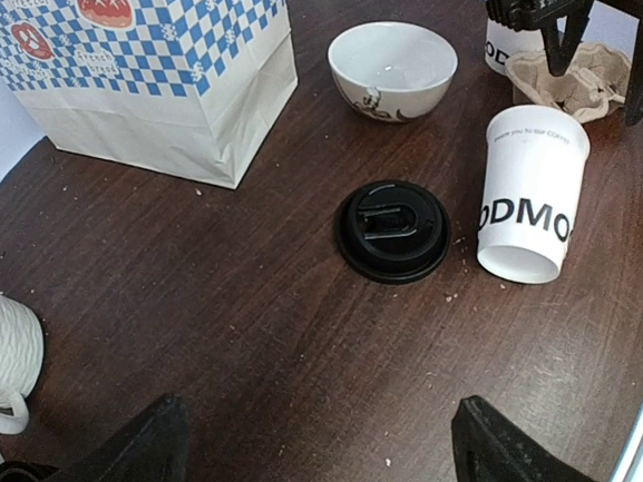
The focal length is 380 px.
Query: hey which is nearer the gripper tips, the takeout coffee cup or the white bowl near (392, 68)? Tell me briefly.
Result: It's the takeout coffee cup.
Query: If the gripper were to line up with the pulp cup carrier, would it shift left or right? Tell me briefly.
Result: Right!
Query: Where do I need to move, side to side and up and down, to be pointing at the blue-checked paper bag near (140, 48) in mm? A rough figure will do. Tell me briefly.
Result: It needs 121mm to the left and 107mm up.
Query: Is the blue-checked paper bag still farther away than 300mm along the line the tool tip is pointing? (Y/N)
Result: N
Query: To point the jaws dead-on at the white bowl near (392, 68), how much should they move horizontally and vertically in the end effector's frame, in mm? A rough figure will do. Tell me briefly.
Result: Move 72mm to the right and 87mm up.
